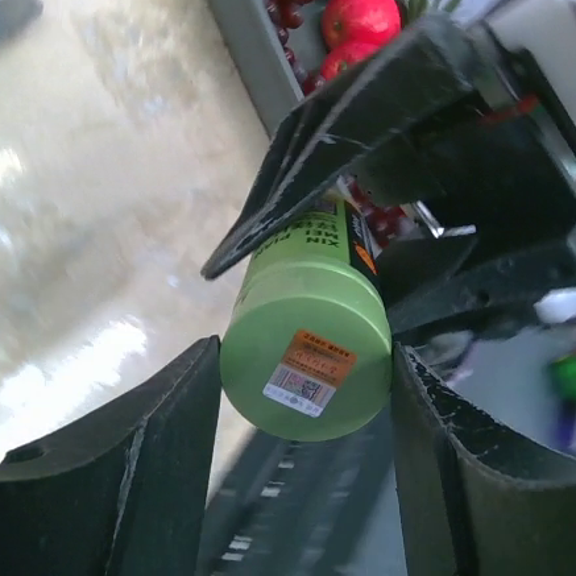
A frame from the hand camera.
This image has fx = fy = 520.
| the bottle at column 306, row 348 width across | 4 centimetres |
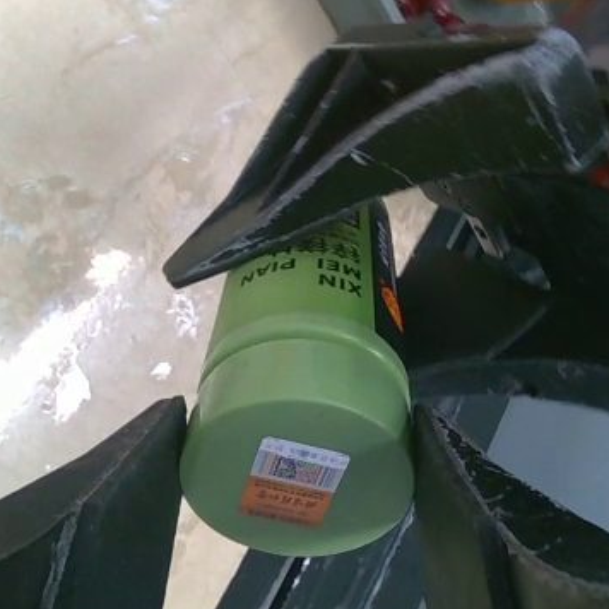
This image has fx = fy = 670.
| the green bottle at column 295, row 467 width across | 4 centimetres |
